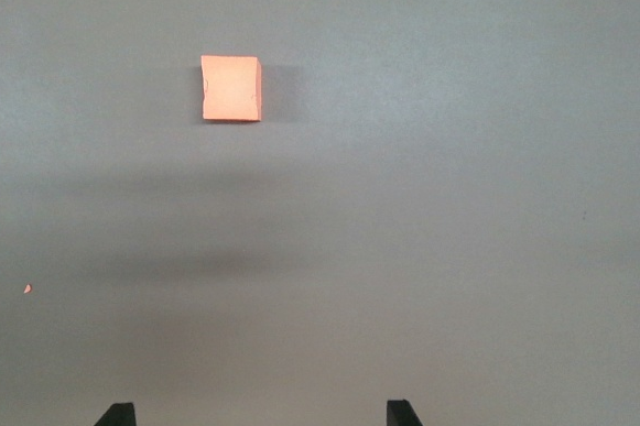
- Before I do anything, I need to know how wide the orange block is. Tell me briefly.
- I'd put it at 6.2 cm.
